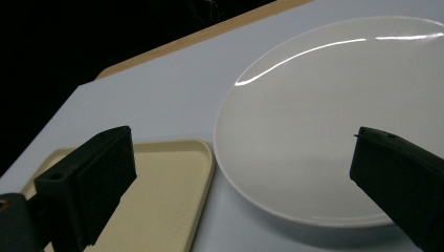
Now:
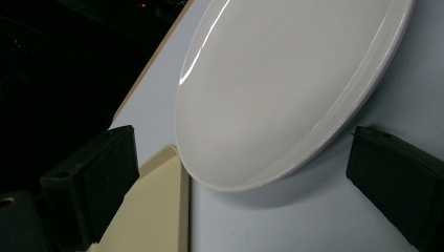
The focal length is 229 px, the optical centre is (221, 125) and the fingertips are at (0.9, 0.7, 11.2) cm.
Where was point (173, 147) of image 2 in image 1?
[202, 142]
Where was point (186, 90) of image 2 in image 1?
[240, 95]
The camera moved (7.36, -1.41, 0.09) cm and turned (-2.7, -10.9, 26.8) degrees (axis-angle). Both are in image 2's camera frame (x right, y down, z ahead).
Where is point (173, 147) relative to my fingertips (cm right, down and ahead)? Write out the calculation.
Match in image 1: (202, 142)
Lens distortion: small
With the camera's turn undone = (202, 142) rotated by (2.7, 10.9, -26.8) degrees = (251, 128)
Shift in x = 251 - 173 = 78 px
Pixels from centre = 251 - 221 = 30 px
Depth = (focal length * move right - pixels from centre * move ahead) / shift = (229 * 7.36 - 30 * 0.09) / 78 = (1685.44 - 2.7) / 78 = 1682.74 / 78 = 21.6 cm
Right of the camera = (x - centre x) * depth / focal length = (173 - 221) * 21.6 / 229 = -4.5 cm
Down from the camera = (y - centre y) * depth / focal length = (147 - 125) * 21.6 / 229 = 2.1 cm
Offset = (right, down, depth) - fingertips = (-4.5, 2.1, 21.6) - (0.9, 0.7, 11.2) = (-5.4, 1.4, 10.4) cm
Would the fingertips close on that exact spot? no
